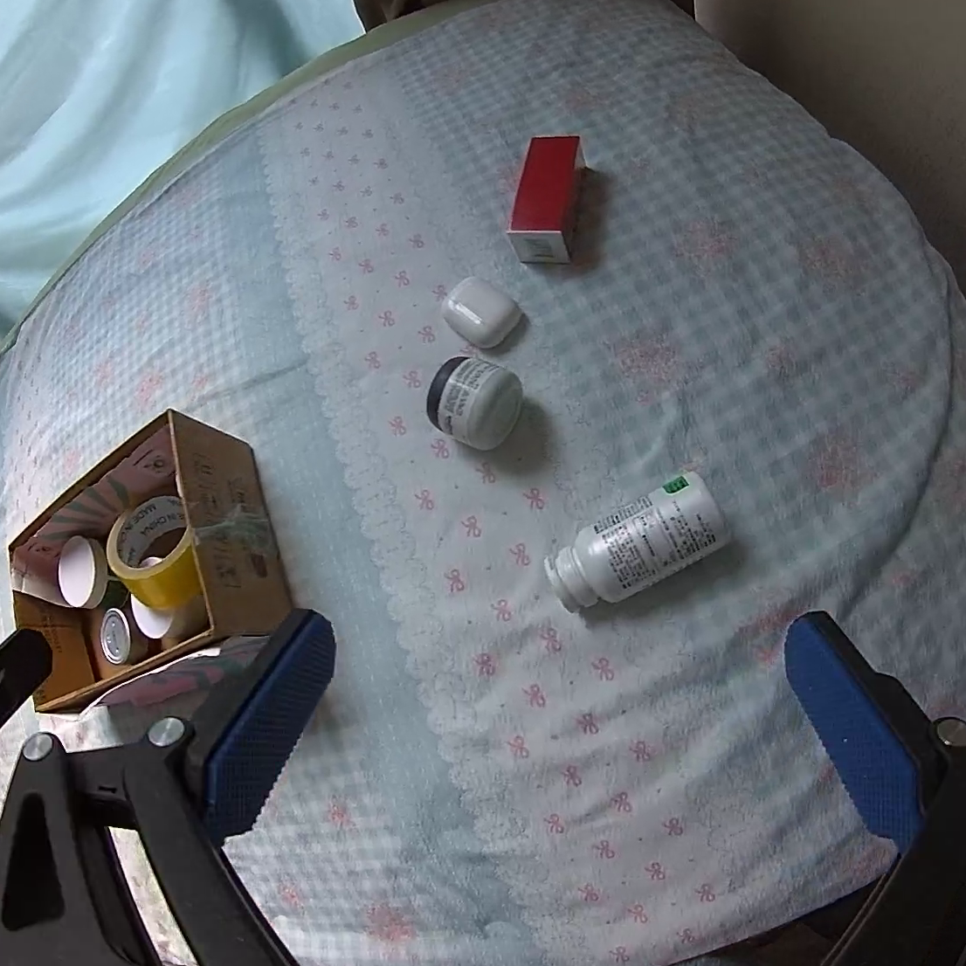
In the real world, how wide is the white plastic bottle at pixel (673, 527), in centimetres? I'd estimate 4.7 cm.
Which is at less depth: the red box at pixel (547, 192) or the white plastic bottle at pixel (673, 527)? The white plastic bottle, by the look of it.
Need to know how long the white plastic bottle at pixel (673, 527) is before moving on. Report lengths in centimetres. Maybe 10.6 cm.
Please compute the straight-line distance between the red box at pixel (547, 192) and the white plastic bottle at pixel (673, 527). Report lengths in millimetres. Around 263 mm, point to point.
